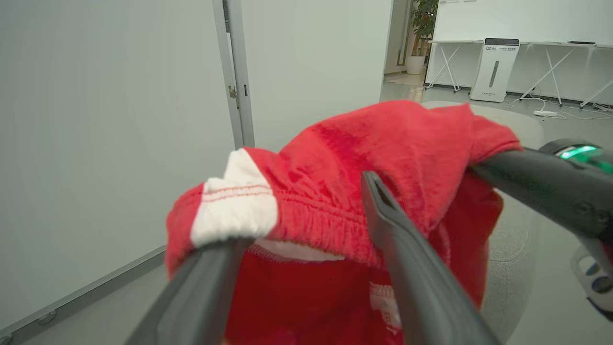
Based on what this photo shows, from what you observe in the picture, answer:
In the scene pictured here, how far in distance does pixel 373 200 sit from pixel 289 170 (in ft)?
0.116

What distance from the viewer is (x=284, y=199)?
8.3 centimetres

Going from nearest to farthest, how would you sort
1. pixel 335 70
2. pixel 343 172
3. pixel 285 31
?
1. pixel 343 172
2. pixel 285 31
3. pixel 335 70

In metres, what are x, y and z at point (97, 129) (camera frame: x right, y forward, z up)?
(-0.461, 0.499, 0.080)

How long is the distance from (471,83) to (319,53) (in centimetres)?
294.7

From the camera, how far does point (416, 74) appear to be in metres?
4.465

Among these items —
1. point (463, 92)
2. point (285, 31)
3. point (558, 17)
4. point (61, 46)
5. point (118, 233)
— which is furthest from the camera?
point (463, 92)

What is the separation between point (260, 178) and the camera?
0.286ft

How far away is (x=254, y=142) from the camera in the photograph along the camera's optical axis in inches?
32.33

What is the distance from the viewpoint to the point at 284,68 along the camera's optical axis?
2.727 ft

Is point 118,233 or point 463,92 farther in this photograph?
point 463,92

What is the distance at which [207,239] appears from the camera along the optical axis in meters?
0.067

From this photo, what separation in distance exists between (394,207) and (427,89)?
3.721 m

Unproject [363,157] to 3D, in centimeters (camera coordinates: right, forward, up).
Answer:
(2.8, 11.4, 0.4)

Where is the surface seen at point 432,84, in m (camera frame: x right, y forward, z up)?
(1.793, 3.318, 1.153)

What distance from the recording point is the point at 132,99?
20.97 inches

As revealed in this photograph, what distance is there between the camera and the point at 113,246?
1.931ft

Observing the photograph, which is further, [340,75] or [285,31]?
[340,75]

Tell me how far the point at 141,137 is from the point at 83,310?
48.7 cm

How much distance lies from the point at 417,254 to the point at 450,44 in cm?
378.7

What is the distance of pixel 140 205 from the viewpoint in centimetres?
61.2

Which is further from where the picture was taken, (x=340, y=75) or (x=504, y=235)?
(x=340, y=75)

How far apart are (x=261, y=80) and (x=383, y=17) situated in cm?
83.1
